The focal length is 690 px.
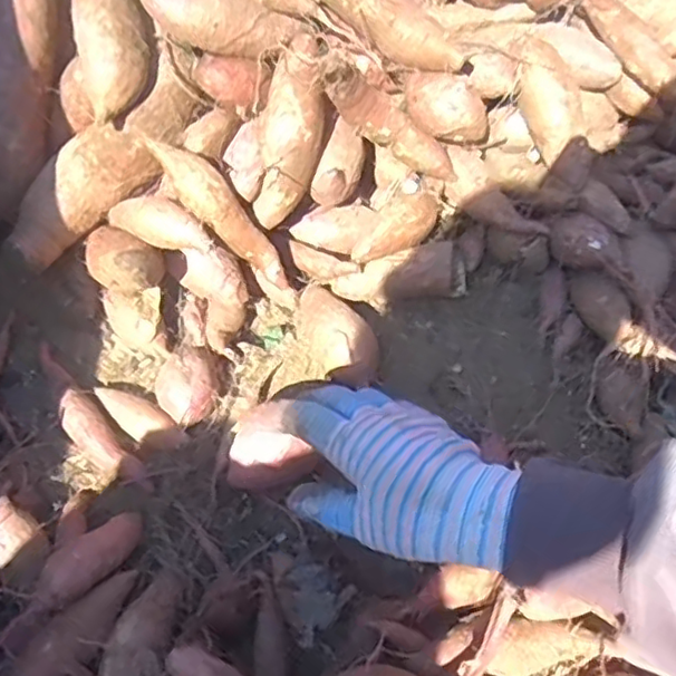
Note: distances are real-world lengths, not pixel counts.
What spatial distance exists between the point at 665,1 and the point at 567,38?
0.440ft

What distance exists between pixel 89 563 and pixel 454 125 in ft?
1.358

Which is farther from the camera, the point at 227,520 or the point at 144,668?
the point at 227,520

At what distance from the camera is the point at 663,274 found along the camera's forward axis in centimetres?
54.7

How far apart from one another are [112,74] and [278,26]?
0.137 m

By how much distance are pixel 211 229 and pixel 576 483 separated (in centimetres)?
31.6

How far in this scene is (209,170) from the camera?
0.502m

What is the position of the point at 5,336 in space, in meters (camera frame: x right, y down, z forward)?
(-0.263, -0.001, 0.542)

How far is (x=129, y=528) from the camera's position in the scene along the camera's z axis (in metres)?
0.460

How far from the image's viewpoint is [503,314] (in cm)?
59.5

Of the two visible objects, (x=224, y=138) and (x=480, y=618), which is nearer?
(x=480, y=618)

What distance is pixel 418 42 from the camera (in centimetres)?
53.3

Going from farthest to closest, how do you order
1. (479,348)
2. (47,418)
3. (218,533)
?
(479,348), (47,418), (218,533)

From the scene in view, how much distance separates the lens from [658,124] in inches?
25.24

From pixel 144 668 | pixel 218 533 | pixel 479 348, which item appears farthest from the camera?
pixel 479 348

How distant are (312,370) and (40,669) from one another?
0.275 meters

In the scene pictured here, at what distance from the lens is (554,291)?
1.916 ft

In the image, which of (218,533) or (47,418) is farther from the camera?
(47,418)

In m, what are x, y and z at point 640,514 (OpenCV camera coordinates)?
(0.128, 0.075, 0.291)

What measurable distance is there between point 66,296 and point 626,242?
0.468 meters

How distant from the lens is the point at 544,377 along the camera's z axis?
1.819 ft

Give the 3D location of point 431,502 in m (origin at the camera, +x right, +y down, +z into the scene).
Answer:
(0.046, 0.081, 0.338)

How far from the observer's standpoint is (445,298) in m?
0.595
